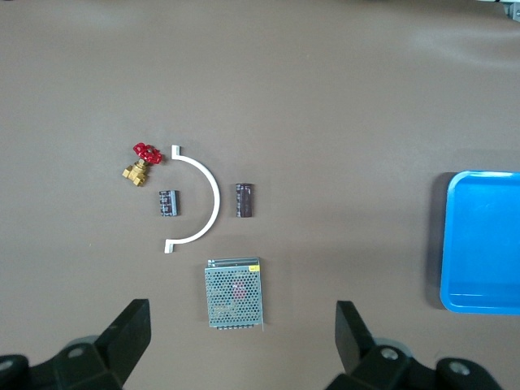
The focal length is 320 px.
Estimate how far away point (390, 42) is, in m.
0.582
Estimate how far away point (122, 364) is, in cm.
12.3
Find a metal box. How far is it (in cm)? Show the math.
Location: (233, 288)
Edges: (231, 258), (236, 329)
Span in the image = √((236 − 231)² + (329 − 258)²) = 71 px
Actual span ≈ 12.9 cm
Depth = focal length × actual span / span in the image = 320 × 12.9 / 71 = 58.1 cm
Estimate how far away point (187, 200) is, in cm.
59.4
